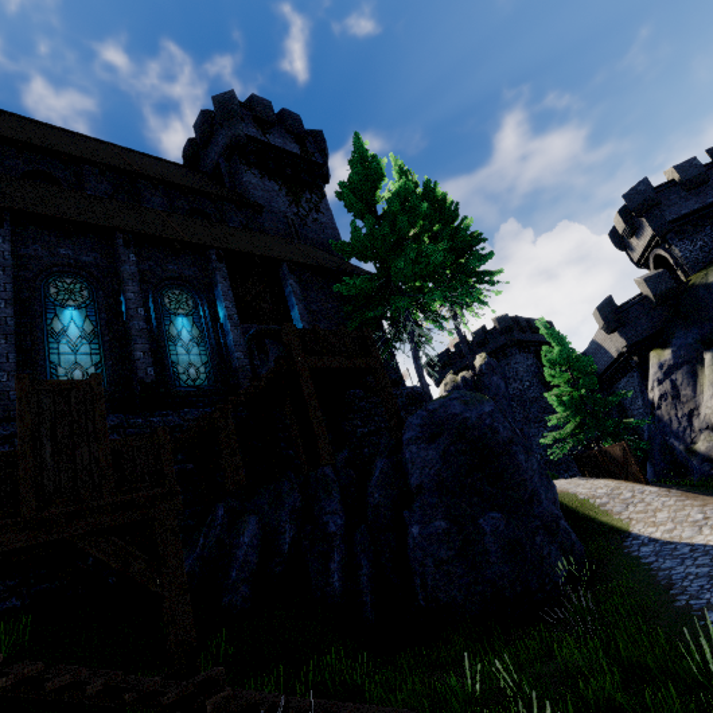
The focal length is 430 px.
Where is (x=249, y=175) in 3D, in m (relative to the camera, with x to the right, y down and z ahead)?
(-5.98, -10.12, 24.26)

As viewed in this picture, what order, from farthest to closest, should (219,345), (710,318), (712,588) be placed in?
(710,318) → (219,345) → (712,588)

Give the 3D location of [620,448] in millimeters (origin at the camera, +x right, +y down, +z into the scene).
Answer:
(12710, 4437, 20496)

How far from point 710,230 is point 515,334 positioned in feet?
62.3

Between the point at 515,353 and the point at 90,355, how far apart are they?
38.7 metres

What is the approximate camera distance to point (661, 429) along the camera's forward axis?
933 inches

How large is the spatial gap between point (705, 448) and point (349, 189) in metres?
21.1

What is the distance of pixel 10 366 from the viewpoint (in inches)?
397

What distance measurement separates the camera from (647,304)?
26634 mm

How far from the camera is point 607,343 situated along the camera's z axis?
31.5 m

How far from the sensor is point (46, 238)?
12435mm

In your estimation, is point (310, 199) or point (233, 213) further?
point (310, 199)

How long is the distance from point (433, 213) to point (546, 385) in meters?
27.5

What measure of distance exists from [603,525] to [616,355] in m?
17.7

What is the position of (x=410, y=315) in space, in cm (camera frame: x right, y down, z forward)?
(210, -157, 1650)

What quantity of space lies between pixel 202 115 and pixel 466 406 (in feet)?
79.7

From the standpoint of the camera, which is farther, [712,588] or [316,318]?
[316,318]

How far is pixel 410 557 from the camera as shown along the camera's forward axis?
11905 mm

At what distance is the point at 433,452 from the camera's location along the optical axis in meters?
12.2

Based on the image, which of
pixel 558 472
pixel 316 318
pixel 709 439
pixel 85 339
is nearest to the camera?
pixel 85 339

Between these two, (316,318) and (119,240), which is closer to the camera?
(119,240)

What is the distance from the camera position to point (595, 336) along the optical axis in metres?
33.6

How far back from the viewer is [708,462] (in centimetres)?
2067
